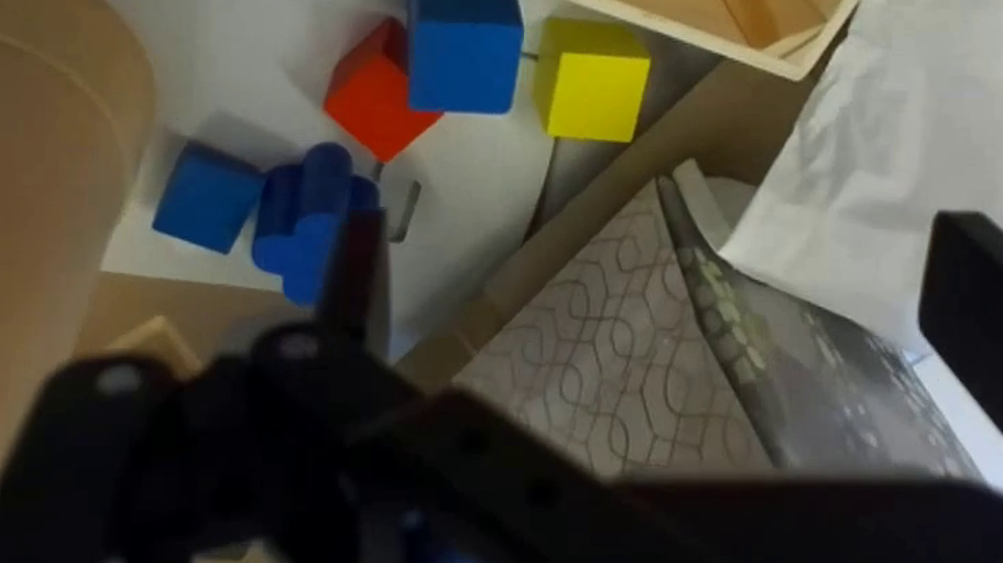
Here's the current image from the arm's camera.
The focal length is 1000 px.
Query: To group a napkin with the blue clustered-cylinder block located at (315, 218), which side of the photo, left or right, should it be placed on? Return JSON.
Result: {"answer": "left"}
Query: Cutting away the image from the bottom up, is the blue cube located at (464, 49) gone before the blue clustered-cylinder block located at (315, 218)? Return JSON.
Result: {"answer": "no"}
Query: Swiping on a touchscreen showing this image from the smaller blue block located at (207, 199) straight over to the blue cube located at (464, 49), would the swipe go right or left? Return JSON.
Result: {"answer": "right"}
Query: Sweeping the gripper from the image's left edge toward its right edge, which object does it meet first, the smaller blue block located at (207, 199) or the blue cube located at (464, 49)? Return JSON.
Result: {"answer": "the smaller blue block"}
